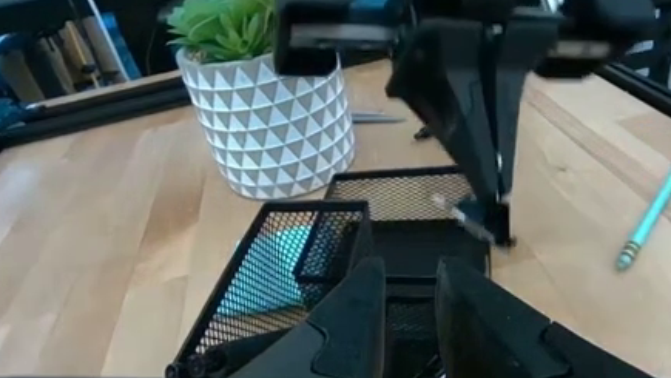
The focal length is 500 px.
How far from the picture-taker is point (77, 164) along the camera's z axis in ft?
1.908

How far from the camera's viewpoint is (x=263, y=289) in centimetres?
23.0

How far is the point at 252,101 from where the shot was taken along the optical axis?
0.381 metres

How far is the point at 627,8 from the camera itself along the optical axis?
0.233 meters

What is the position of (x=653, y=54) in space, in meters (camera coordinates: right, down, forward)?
(0.454, -0.192, 0.687)

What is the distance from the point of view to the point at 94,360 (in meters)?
0.317

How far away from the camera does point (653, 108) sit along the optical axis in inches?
17.27

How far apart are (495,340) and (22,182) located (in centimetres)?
62.1

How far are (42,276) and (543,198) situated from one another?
0.394 meters

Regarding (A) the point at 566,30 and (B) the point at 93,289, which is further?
(B) the point at 93,289

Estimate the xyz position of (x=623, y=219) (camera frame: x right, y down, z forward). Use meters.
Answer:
(0.195, 0.021, 0.324)

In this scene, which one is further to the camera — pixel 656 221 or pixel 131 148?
pixel 131 148

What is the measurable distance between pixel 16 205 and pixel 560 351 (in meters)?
0.580

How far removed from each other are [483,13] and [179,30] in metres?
0.255

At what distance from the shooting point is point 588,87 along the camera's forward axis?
1.639ft

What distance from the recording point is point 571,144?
41.3 cm

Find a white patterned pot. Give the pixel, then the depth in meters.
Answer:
[270, 118], 0.390 meters

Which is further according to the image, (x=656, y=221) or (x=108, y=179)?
(x=108, y=179)
